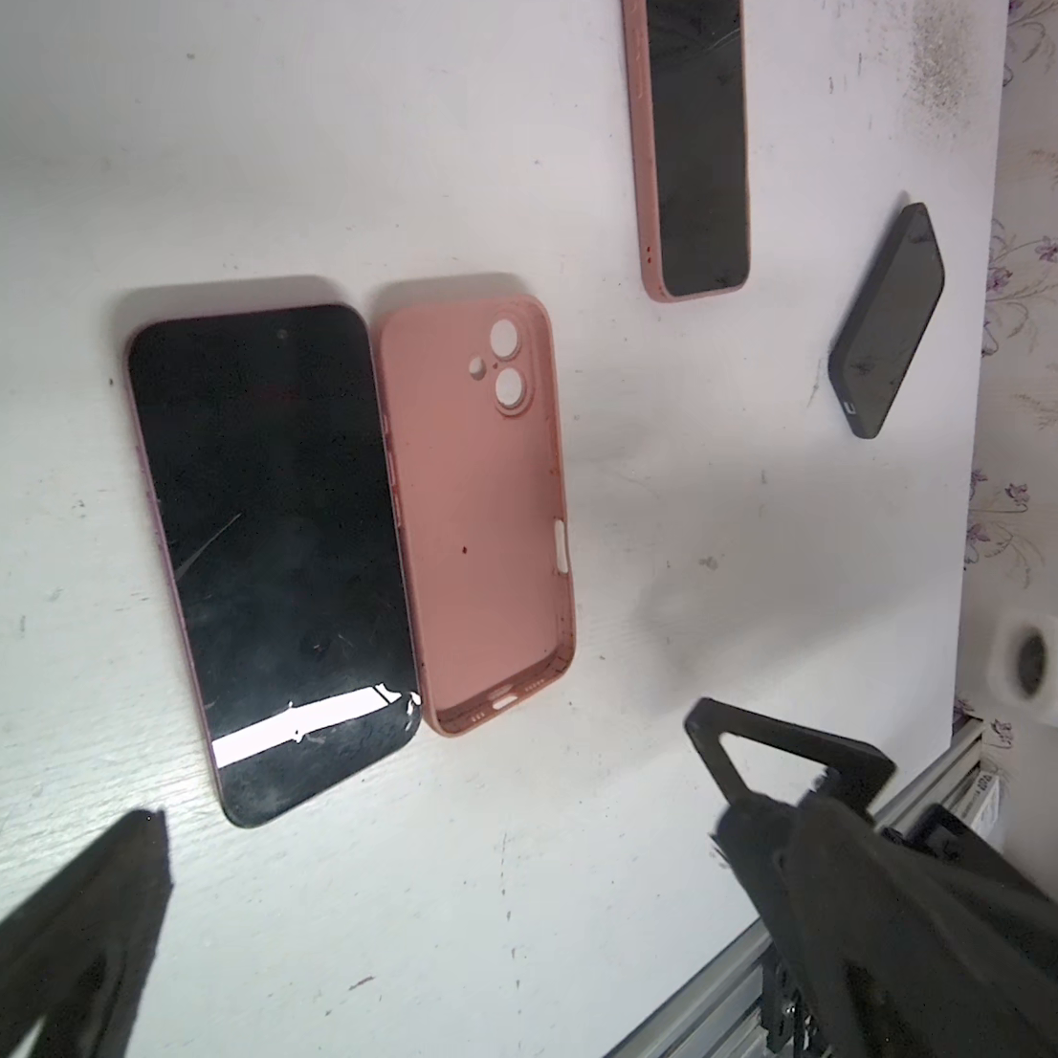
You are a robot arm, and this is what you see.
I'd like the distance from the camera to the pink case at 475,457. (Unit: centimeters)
I'd estimate 24.7 cm.

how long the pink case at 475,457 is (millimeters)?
I'd put the pink case at 475,457 at 154 mm.

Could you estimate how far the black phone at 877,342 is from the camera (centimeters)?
Around 43.1 cm.

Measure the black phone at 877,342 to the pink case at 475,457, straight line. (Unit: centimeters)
The distance is about 33.2 cm.

